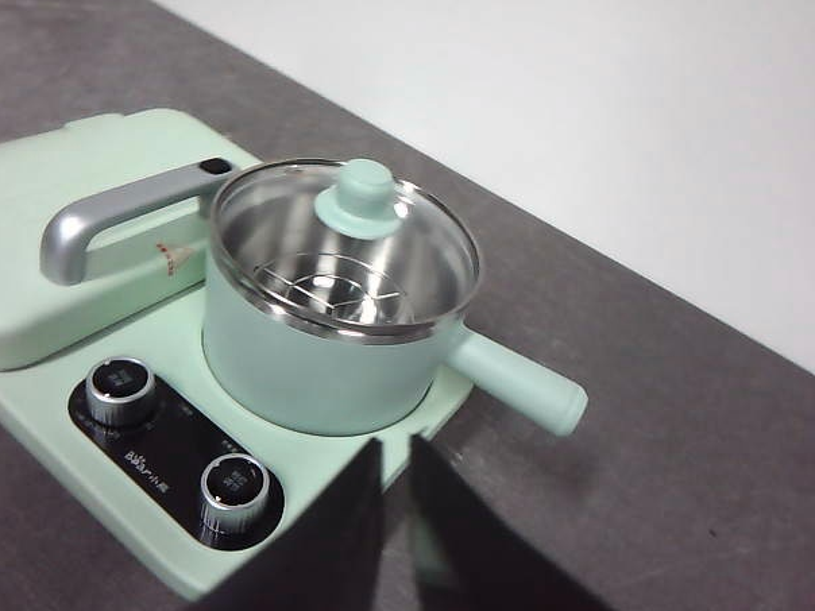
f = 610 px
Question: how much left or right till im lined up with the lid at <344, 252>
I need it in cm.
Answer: 3.3 centimetres to the left

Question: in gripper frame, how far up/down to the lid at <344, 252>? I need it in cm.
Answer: 3.8 centimetres down

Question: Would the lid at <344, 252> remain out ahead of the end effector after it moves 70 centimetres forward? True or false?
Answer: false

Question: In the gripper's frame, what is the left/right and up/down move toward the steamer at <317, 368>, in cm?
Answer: 4.0 centimetres to the left, 7.0 centimetres down

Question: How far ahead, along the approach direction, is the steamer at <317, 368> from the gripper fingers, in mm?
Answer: 180 millimetres

